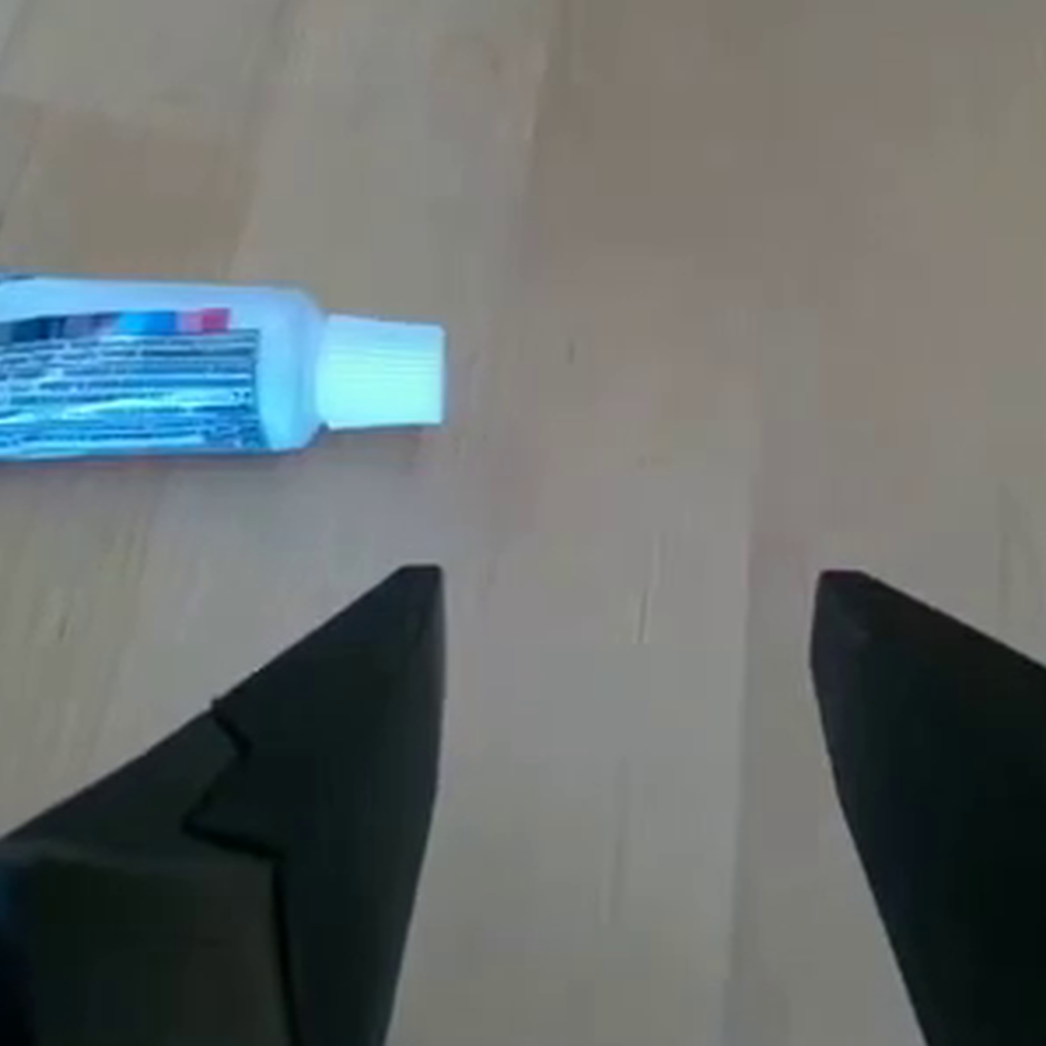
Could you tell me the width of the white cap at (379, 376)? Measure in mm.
20 millimetres
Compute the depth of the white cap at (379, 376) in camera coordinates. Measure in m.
0.173 metres
